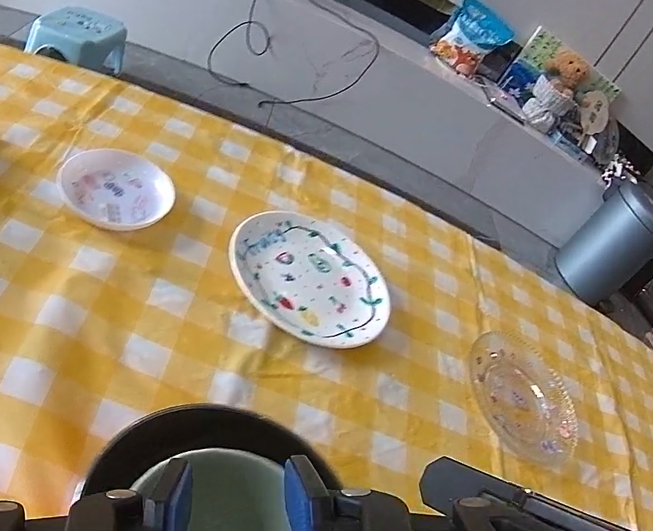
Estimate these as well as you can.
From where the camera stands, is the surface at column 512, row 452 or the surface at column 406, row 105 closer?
the surface at column 512, row 452

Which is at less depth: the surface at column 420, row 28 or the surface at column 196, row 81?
the surface at column 196, row 81

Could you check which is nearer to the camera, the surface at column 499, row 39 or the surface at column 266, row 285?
the surface at column 266, row 285

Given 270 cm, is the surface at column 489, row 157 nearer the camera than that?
yes

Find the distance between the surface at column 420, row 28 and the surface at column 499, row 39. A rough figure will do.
approx. 27 cm

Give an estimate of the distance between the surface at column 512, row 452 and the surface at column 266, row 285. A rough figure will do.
approx. 26 cm

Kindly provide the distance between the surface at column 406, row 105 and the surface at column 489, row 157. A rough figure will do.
approx. 32 cm

